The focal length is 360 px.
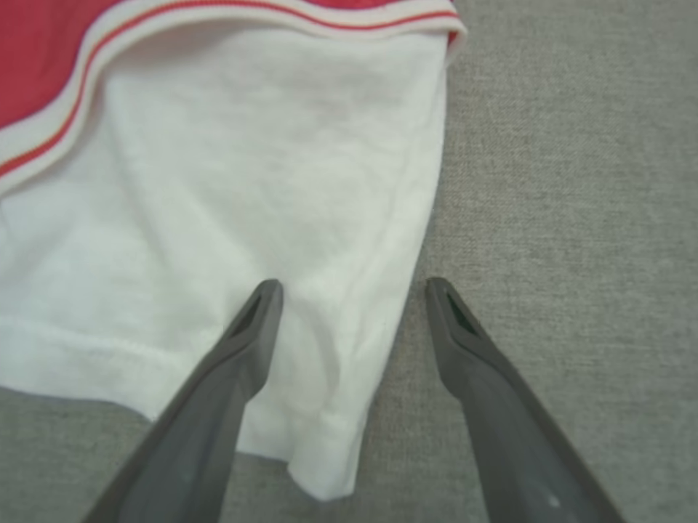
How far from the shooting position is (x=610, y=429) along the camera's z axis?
0.288 feet

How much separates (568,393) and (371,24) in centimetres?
10.8

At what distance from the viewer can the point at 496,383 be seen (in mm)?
73

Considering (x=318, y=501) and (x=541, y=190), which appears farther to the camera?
(x=541, y=190)

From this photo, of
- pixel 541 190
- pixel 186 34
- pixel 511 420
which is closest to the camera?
pixel 511 420

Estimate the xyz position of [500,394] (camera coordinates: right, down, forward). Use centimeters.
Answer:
(2.9, 2.6, 7.1)

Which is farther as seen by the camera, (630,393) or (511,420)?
(630,393)

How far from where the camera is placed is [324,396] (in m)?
0.088

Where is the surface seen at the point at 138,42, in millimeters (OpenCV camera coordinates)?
(-53, -55, 86)

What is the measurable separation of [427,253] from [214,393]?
0.066 metres

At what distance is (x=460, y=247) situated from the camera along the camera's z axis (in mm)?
103

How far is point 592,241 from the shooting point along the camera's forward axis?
0.339 feet

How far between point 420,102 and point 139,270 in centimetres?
8.8

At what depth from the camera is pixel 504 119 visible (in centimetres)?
11.8

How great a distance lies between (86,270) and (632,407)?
0.477 feet

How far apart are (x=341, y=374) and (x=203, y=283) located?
43 millimetres

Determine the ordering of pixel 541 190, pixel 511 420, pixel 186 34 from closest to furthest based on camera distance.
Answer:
1. pixel 511 420
2. pixel 186 34
3. pixel 541 190

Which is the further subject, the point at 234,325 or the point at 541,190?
the point at 541,190

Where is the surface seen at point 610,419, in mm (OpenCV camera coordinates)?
(64, 39, 88)

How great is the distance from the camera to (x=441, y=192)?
0.109 meters

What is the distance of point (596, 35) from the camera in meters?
0.133

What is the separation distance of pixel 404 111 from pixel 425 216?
28mm

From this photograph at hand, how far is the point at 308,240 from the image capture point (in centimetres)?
9.4
